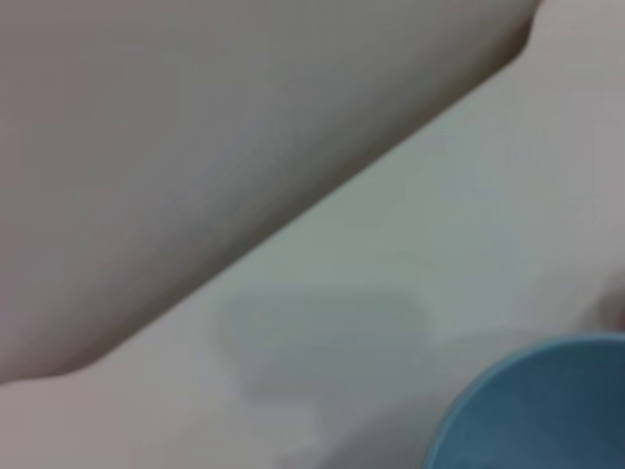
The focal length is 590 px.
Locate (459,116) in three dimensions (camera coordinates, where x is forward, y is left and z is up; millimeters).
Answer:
(358, -92, 72)

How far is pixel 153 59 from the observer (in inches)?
9.31

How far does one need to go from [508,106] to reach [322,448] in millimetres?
224

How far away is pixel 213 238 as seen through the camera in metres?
0.342

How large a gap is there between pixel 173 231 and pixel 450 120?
0.576 feet

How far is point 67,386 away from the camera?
0.302 metres

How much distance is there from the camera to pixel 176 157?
28.1 centimetres

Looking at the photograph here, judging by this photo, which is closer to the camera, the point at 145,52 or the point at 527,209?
the point at 145,52

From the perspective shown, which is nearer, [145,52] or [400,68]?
[145,52]

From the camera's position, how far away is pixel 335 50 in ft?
0.995

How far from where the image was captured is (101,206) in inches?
10.71

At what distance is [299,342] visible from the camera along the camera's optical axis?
29.9 centimetres

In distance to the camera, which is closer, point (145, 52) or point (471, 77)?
point (145, 52)

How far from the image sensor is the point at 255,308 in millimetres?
311

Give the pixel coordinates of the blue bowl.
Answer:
(546, 409)

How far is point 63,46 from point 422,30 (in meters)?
0.205

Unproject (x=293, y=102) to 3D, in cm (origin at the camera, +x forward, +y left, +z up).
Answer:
(30.9, 0.6, 7.0)

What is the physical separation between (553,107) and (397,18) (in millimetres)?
110
